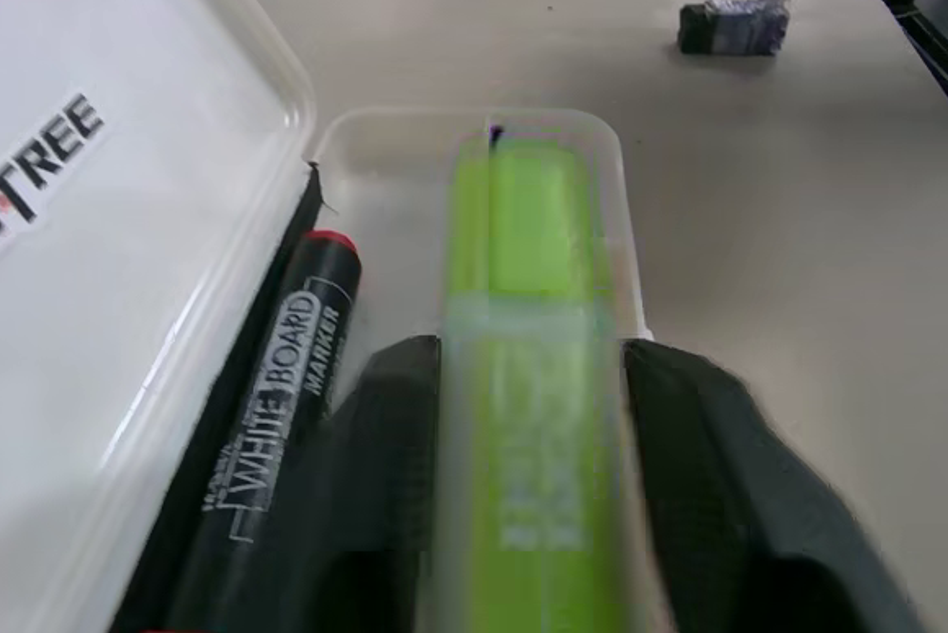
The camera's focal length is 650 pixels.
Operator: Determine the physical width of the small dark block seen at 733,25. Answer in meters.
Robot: The estimated width of the small dark block seen at 733,25 is 0.020 m.
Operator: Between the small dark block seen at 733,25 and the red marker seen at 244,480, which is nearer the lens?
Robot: Looking at the red marker seen at 244,480 and the small dark block seen at 733,25, what sits nearer the lens is the red marker.
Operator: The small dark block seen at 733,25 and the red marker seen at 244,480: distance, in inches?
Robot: As the crow flies, the small dark block seen at 733,25 to the red marker seen at 244,480 is 9.5 in.
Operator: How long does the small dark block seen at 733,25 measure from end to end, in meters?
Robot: The estimated length of the small dark block seen at 733,25 is 0.041 m.
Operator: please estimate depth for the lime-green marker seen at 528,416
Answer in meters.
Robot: In this image, the depth of the lime-green marker seen at 528,416 is roughly 0.096 m.
